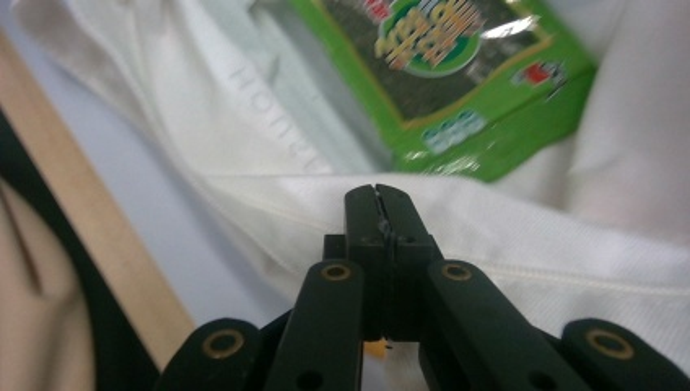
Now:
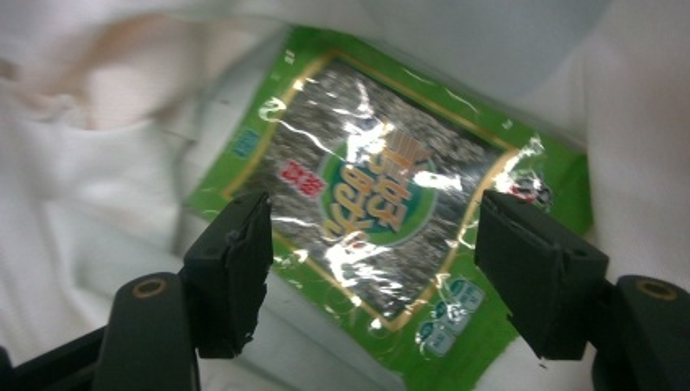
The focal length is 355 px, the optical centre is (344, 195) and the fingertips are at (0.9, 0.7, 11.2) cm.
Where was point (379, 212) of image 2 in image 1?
[424, 50]
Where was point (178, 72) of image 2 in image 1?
out of view
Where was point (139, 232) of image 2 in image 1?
out of view
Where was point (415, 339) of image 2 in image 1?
[419, 138]
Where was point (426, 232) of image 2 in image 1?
[456, 76]
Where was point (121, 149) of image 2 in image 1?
out of view
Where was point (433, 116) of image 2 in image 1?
out of view
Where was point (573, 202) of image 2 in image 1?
[575, 95]
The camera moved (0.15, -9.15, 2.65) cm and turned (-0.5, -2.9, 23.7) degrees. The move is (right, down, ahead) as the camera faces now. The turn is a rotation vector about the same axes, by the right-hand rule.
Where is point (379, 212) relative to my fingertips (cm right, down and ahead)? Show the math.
Same point in image 1: (424, 50)
Lens distortion: small
Without the rotation = (424, 50) rotated by (0.5, 2.9, -23.7) degrees = (376, 21)
Disparity in y = 21 − 212 = -191 px
Pixels from centre = 21 − 195 = -174 px
Depth = (focal length × move down − pixels from centre × move ahead) / disparity = (355 × (-9.15) − (-174) × 2.65) / (-191) = (-3248.25 − (-461.1)) / (-191) = -2787.15 / (-191) = 14.6 cm
Right of the camera = (x − centre x) × depth / focal length = (379 − 344) × 14.6 / 355 = 1.4 cm
Down from the camera = (y − centre y) × depth / focal length = (212 − 195) × 14.6 / 355 = 0.7 cm
Offset = (right, down, depth) − fingertips = (1.4, 0.7, 14.6) − (0.9, 0.7, 11.2) = (0.5, 0.0, 3.4) cm
Is that point where the fingertips would close? no
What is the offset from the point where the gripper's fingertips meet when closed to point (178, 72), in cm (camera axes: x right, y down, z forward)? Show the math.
Same point in image 1: out of view, so can't triangulate
Estimated depth ≈ 15.2 cm
Right of the camera = (x − centre x) × depth / focal length = (178 − 344) × 15.2 / 355 = -7.1 cm
Down from the camera = (y − centre y) × depth / focal length = (72 − 195) × 15.2 / 355 = -5.3 cm
Offset = (right, down, depth) − fingertips = (-7.1, -5.3, 15.2) − (0.9, 0.7, 11.2) = (-8.0, -6.0, 4.0) cm
Is that point where the fingertips would close? no
